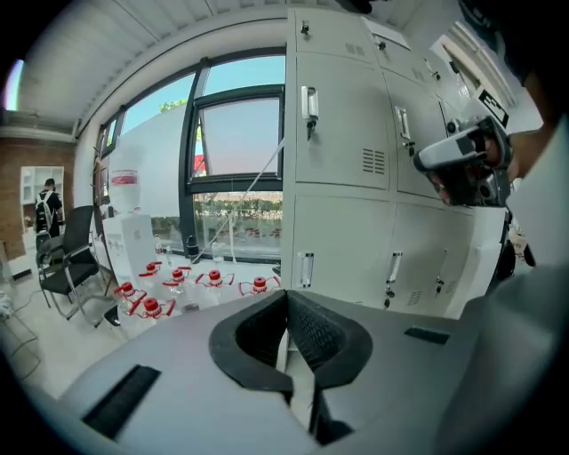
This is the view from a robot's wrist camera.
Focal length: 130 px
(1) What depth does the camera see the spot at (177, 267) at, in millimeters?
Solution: The depth is 997 millimeters.
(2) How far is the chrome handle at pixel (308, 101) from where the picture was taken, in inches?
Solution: 11.2 inches.
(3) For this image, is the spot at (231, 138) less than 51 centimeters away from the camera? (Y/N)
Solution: N.
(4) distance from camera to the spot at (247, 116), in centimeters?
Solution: It's about 102.2 centimeters away.
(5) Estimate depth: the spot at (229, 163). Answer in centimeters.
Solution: Somewhere near 113.6 centimeters.
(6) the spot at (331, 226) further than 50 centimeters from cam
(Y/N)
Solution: N.
